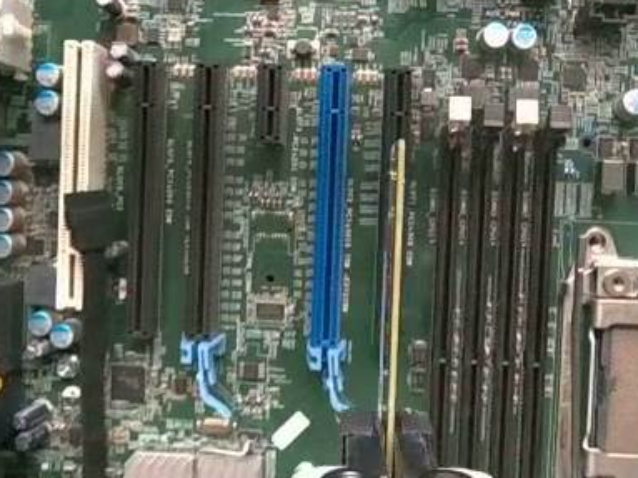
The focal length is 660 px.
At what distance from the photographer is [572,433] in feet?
0.708

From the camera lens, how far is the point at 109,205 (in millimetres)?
206

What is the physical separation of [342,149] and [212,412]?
0.099 m

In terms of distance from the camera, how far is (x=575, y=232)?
214 millimetres

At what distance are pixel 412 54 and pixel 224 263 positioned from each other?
0.308 feet

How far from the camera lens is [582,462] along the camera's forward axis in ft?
0.707

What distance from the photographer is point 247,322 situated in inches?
8.79

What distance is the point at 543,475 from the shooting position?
21.8 cm

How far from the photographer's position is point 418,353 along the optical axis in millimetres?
219

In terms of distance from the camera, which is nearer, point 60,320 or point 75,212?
point 75,212

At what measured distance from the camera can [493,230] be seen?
0.214 metres

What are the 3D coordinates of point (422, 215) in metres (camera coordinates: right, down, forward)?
(0.034, -0.008, 0.216)

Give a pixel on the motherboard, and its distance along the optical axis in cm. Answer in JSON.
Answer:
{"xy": [255, 232], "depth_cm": 22.1}

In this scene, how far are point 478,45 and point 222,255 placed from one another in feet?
0.361

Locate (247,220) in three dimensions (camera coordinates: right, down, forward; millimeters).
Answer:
(-24, -6, 221)

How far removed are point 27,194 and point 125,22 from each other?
0.219 ft

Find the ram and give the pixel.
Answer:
[397, 298]
